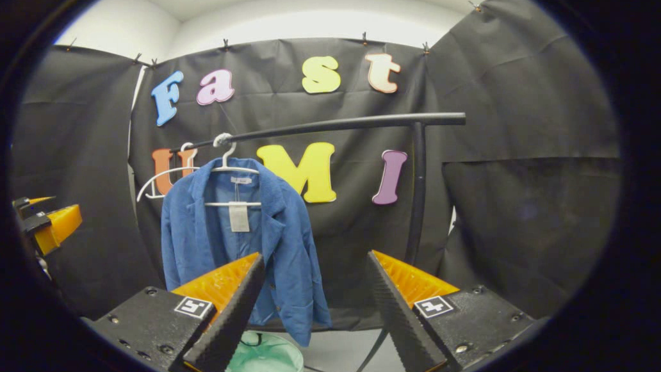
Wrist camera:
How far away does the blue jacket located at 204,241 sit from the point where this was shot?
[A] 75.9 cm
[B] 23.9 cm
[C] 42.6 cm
C
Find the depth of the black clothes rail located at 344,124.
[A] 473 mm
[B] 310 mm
B
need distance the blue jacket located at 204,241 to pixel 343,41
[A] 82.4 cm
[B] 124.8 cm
B
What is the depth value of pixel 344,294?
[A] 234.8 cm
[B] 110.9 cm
B
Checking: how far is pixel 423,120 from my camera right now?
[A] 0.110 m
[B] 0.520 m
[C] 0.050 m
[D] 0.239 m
D
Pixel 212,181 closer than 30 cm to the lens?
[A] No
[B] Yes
A
